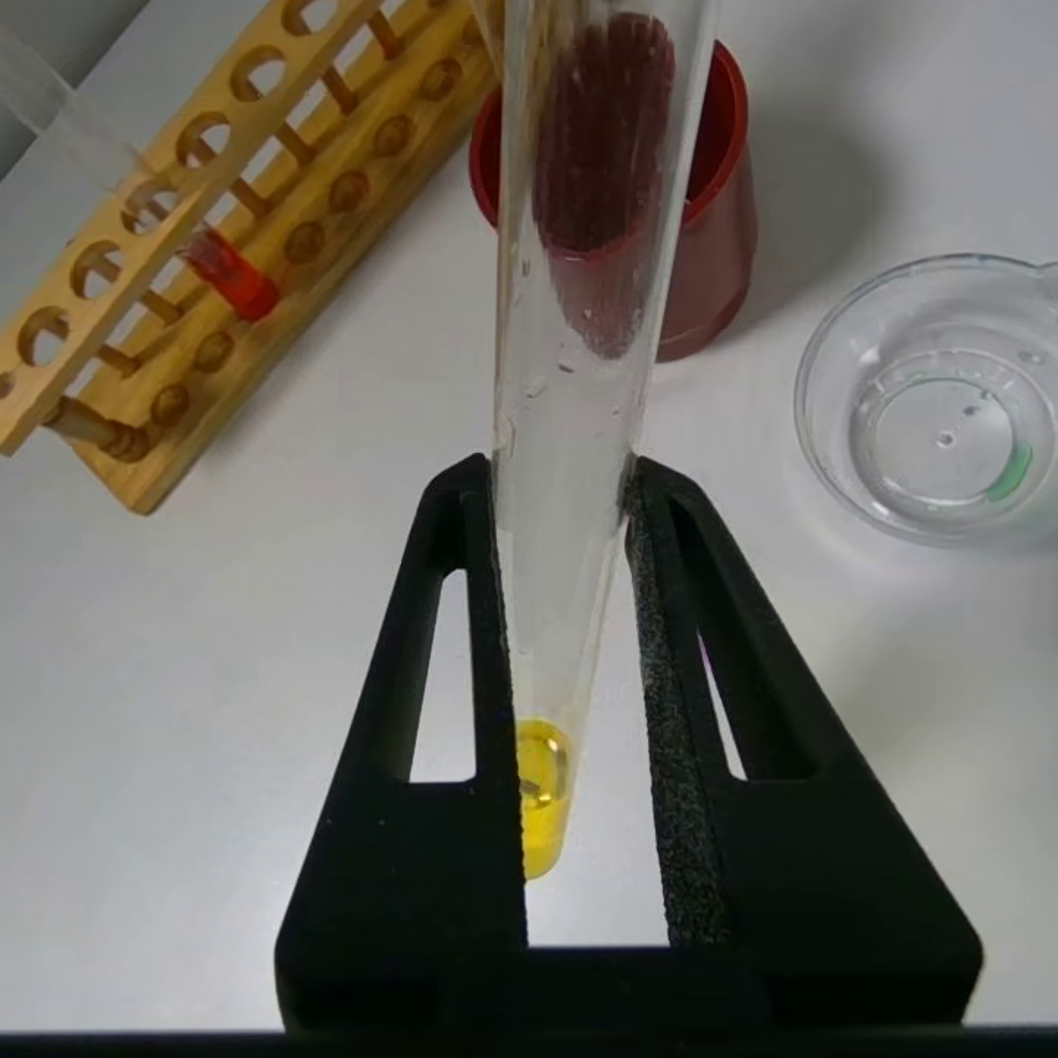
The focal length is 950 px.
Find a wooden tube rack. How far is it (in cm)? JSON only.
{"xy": [309, 137], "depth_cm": 41.1}
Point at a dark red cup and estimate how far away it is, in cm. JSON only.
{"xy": [720, 193], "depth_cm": 26.2}
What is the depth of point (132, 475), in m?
0.40
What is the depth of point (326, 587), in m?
0.37
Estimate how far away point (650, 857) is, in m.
0.30
